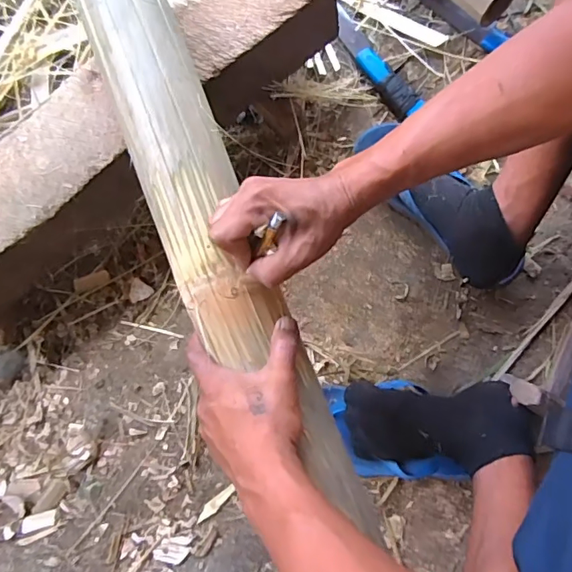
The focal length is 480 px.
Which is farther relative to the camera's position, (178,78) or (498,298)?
(498,298)

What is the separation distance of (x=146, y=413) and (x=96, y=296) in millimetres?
170

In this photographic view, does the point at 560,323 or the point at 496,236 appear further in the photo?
the point at 560,323

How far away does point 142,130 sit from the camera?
0.436 m

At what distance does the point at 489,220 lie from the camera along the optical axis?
0.514 m

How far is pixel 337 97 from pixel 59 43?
0.397 metres

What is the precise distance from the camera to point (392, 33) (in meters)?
0.662

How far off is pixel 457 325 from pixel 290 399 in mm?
340

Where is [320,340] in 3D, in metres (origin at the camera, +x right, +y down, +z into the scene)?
(0.050, 0.069, 0.649)

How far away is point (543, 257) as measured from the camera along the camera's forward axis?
25.10 inches

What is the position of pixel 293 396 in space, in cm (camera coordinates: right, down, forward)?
(0.9, 8.6, 39.9)

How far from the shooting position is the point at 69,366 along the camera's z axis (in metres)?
0.679

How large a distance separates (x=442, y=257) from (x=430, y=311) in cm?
7.4

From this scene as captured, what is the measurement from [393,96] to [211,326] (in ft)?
1.387

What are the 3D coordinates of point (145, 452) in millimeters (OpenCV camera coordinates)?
(-176, 210, 665)

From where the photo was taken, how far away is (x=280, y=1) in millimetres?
501

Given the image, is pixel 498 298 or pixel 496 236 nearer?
pixel 496 236

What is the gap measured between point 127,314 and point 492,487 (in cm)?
48.8

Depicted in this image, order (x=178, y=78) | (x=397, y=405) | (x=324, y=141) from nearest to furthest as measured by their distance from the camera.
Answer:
(x=178, y=78), (x=397, y=405), (x=324, y=141)

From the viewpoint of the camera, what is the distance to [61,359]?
681mm

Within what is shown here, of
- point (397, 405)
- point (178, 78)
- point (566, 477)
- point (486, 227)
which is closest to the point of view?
point (566, 477)

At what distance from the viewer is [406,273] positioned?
2.091 ft

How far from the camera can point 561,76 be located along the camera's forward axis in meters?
0.300
